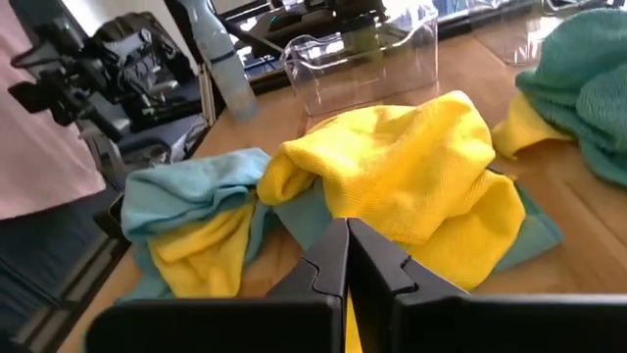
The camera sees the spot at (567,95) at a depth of 31.0 cm.
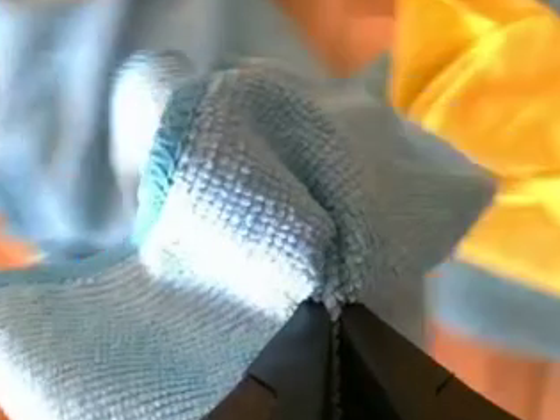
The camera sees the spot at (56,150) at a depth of 27.8 cm.
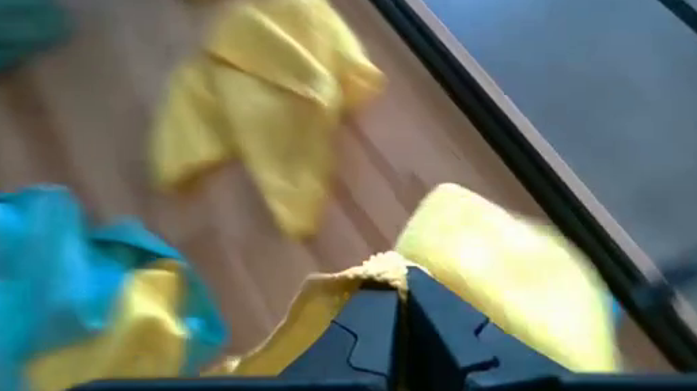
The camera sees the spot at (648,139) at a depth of 132.2 cm.
